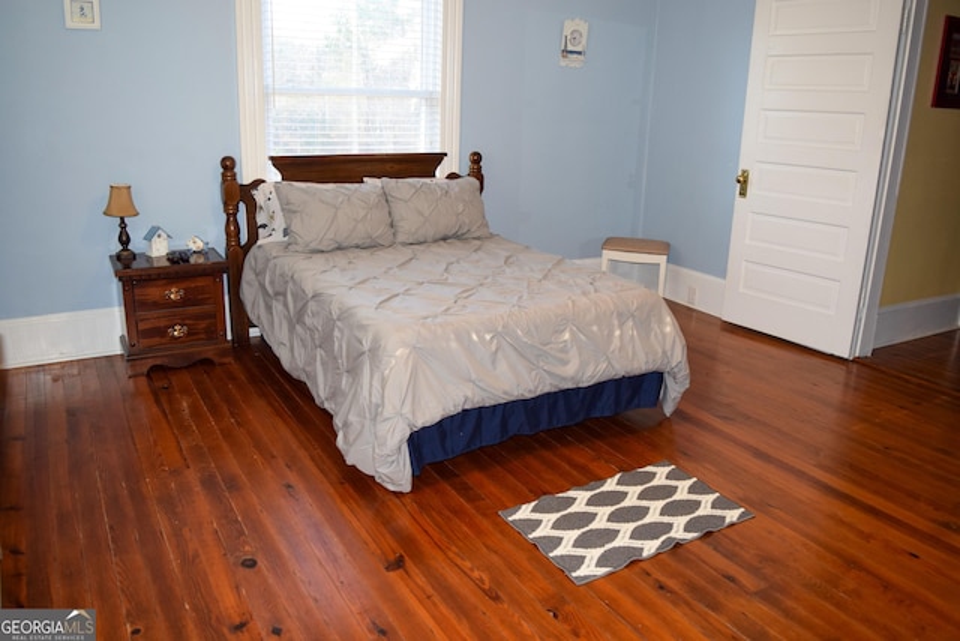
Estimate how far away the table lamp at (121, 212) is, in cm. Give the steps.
Opposite edges: (110, 184), (133, 258)
True size ≈ 38.4 cm
Size in the image = √((133 − 110)² + (258 − 184)²) = 77 px
Focal length ≈ 760 px
Distance from the camera = focal length × true size ÷ size in the image = 760 × 38.4 ÷ 77 = 379.0 cm
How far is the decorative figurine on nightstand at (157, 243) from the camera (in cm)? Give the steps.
Opposite edges: (156, 225), (156, 257)
True size ≈ 16.9 cm
Size in the image = 257 − 225 = 32 px
Distance from the camera = focal length × true size ÷ size in the image = 760 × 16.9 ÷ 32 = 401.4 cm
